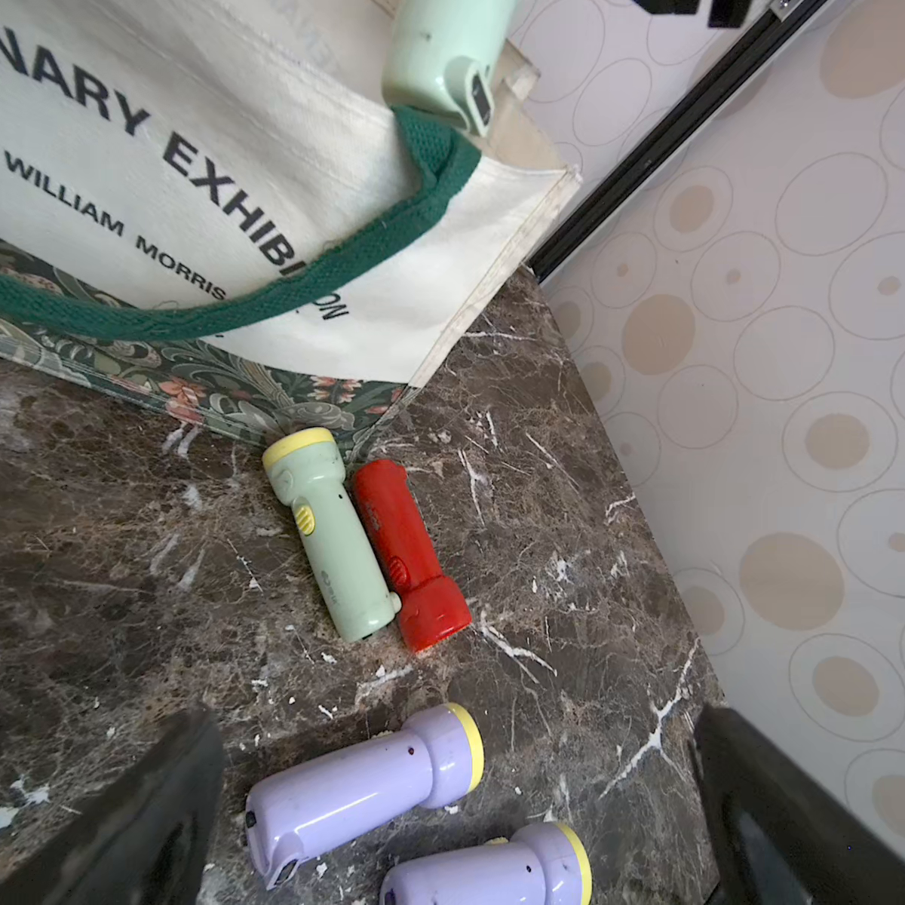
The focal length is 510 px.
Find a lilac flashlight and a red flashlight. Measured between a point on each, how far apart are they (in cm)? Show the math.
Lilac flashlight: at (314, 805), depth ≈ 22.9 cm
Red flashlight: at (435, 614), depth ≈ 31.4 cm
Gap across the image ≈ 7.6 cm
Depth gap = 31.4 - 22.9 = 8.5 cm
Distance = √(gap across the image² + depth gap²) = √(7.6² + 8.5²) = 11.4 cm
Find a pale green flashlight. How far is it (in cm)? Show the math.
Location: (299, 460)
Edge pixels: (290, 434), (377, 630)
Span in the image = √((377 - 290)² + (630 - 434)²) = 214 px
Actual span ≈ 11.9 cm
Distance = focal length × actual span / span in the image = 510 × 11.9 / 214 = 28.4 cm
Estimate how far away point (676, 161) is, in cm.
70.0
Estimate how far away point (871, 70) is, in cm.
54.8
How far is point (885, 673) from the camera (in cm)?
52.9
